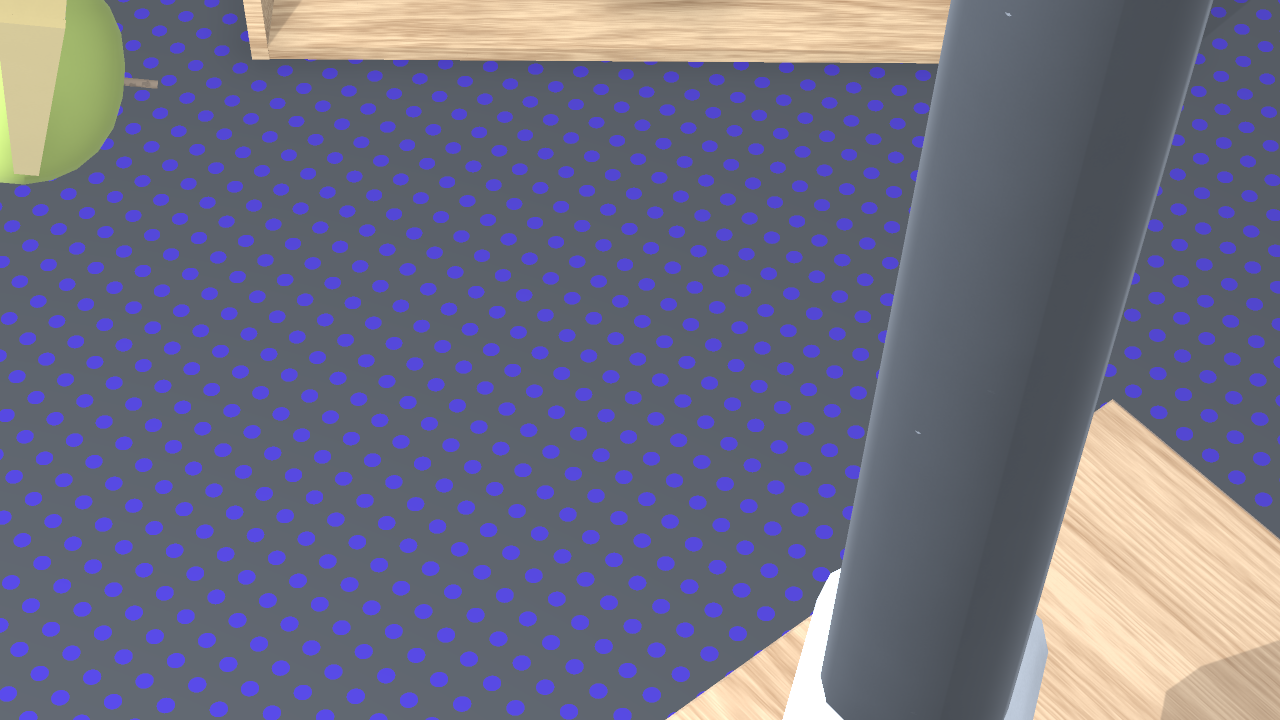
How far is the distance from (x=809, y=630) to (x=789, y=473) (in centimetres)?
95.0

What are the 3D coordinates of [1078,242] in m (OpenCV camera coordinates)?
(0.117, -0.031, 0.811)

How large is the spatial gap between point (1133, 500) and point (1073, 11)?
0.556 meters

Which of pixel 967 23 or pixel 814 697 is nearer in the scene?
pixel 967 23

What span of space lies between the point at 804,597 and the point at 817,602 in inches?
34.70

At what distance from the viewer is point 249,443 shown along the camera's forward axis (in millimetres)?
2059

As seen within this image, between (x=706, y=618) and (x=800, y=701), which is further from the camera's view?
(x=706, y=618)

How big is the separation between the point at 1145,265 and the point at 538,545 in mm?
487

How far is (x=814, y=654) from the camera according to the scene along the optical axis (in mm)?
1062

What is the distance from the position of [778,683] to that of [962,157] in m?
0.452

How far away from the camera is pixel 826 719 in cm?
103.1

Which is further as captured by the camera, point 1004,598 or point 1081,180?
point 1004,598

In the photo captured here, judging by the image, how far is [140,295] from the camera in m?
2.143

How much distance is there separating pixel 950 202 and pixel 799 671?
0.298 m

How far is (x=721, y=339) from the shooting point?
2112 millimetres

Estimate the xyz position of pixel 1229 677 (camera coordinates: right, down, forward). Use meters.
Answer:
(0.235, 0.127, 1.214)

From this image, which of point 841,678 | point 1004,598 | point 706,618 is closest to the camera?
point 1004,598

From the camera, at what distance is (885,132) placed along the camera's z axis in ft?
7.331

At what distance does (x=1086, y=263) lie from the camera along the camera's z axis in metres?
0.819

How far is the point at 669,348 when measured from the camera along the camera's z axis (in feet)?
6.915

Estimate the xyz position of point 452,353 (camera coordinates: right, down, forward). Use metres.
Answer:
(-0.130, -0.004, 2.107)

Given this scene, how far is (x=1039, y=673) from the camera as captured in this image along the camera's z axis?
1077 millimetres

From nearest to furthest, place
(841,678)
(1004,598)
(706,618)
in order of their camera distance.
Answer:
1. (1004,598)
2. (841,678)
3. (706,618)
